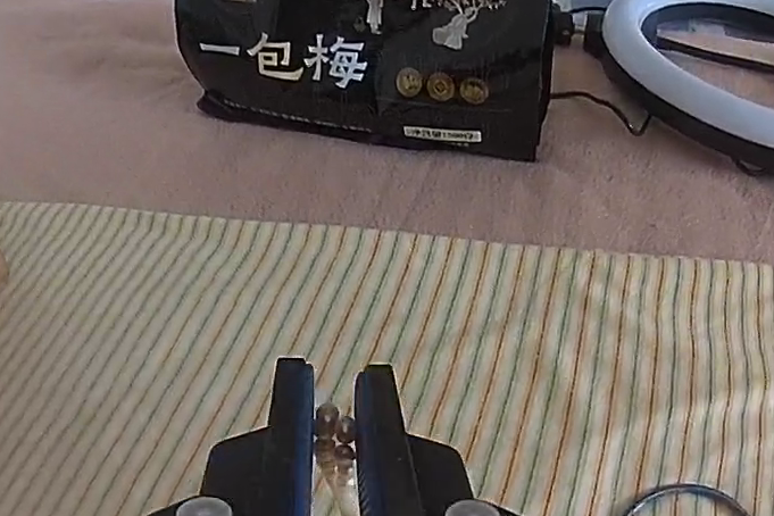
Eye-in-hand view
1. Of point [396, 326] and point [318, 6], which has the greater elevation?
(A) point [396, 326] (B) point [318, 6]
B
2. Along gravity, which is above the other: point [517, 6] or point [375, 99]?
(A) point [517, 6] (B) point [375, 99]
A
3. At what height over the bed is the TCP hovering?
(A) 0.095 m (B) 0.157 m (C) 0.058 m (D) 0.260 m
B
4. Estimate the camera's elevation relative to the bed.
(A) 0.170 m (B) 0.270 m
B
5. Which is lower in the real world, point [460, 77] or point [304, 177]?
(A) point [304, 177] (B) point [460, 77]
A
